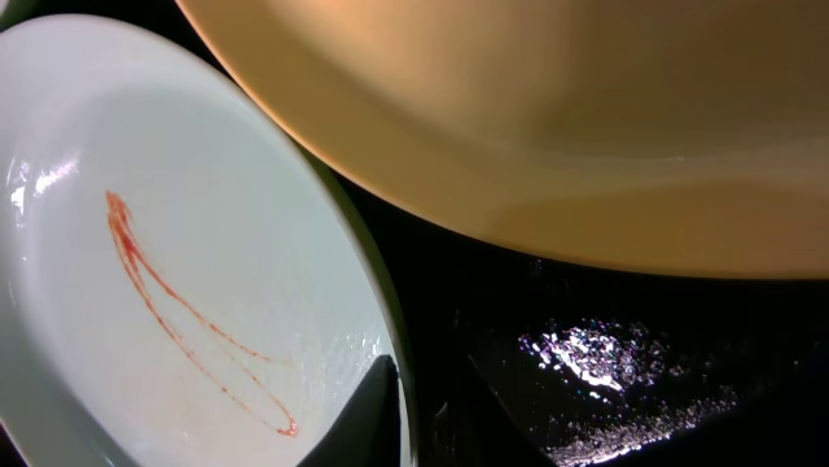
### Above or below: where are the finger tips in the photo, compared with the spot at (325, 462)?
above

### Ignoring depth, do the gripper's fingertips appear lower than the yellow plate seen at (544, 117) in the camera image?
yes

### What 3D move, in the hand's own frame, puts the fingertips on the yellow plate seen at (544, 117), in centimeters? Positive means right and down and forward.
(2.5, -5.8, 0.8)

